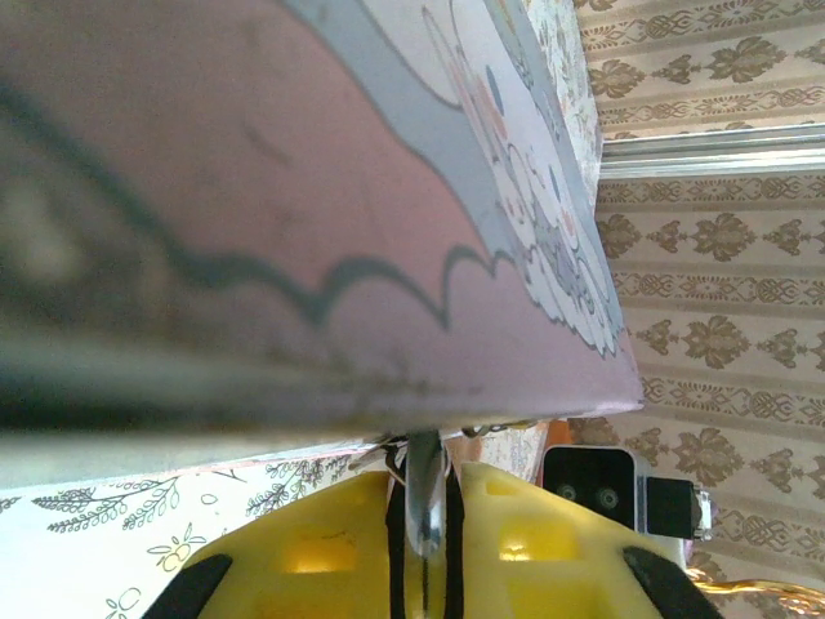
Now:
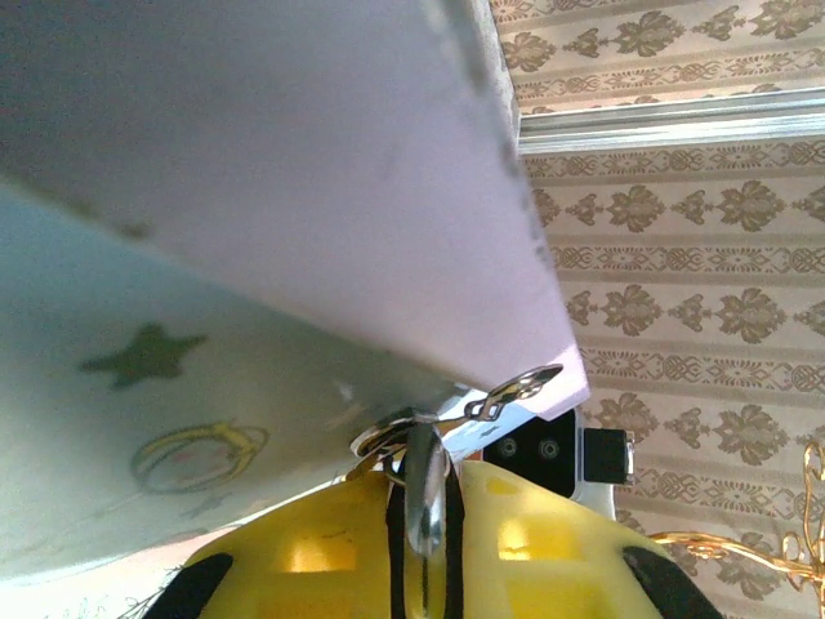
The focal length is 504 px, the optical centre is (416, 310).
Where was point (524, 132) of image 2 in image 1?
[605, 157]
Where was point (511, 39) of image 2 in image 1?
[598, 66]
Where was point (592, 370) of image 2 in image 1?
[670, 402]
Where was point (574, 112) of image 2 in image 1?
[659, 138]
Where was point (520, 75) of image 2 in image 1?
[605, 101]
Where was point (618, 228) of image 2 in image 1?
[703, 257]
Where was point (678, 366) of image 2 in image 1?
[767, 404]
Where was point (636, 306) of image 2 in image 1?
[721, 337]
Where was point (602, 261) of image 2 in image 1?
[685, 289]
